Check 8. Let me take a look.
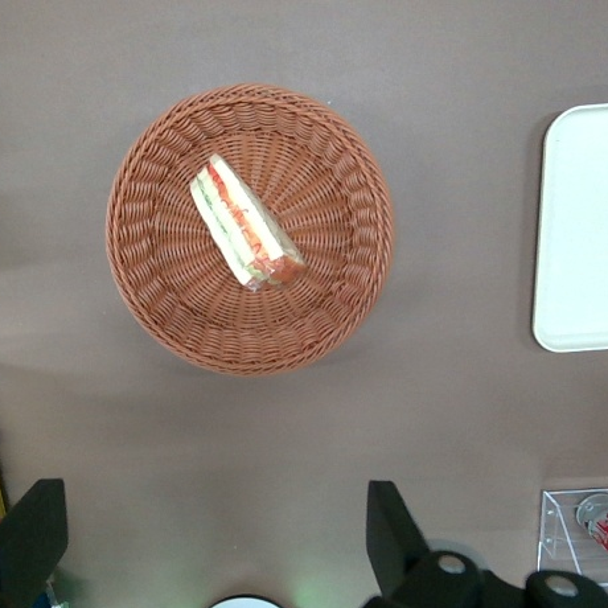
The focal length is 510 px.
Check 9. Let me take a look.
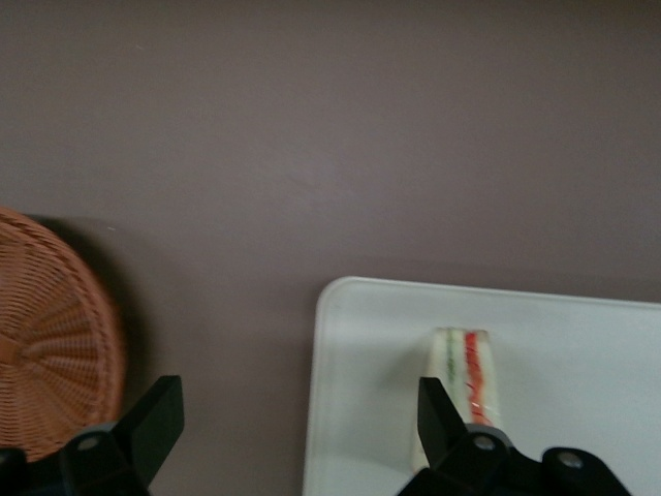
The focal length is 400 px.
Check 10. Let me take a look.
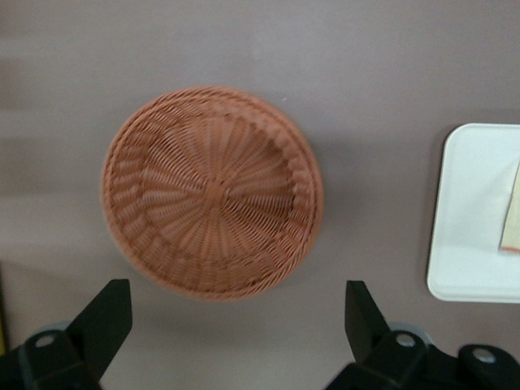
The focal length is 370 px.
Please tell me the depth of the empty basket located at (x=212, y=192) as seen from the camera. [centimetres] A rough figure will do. Roughly 52 cm.
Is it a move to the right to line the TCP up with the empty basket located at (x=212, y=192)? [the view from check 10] No.
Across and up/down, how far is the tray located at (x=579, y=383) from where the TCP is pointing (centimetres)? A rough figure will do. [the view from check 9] Adjust 24 cm right and 10 cm down.
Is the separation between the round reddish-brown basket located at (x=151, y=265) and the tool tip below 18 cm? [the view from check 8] No.
